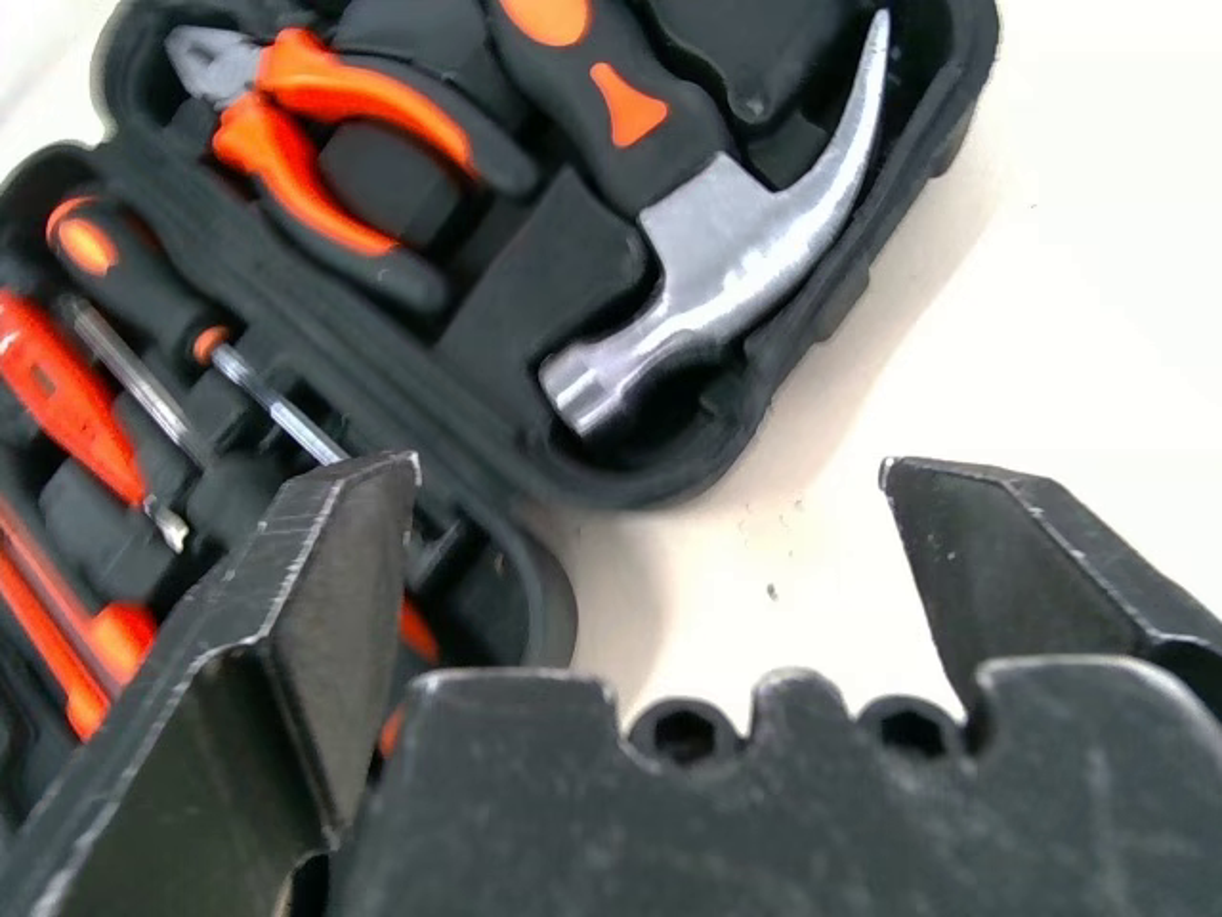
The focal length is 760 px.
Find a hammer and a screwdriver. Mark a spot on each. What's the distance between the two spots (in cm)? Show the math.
Hammer: at (736, 243), depth: about 15.4 cm
Screwdriver: at (58, 386), depth: about 21.0 cm
Gap across the image: about 18.2 cm
Depth gap = 21.0 - 15.4 = 5.6 cm
Straight-line distance = sqrt(gap across the image^2 + depth gap^2) = sqrt(18.2^2 + 5.6^2) = 19.0 cm
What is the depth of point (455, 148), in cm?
18.0
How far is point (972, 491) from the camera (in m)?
0.083
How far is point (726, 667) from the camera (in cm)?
16.1
